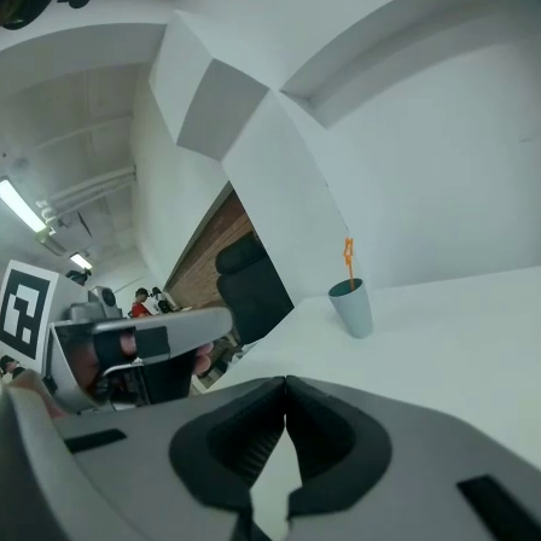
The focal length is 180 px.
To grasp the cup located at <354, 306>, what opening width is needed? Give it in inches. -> 2.5
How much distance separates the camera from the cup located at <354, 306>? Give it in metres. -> 0.346
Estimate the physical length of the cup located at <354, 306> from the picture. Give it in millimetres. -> 131
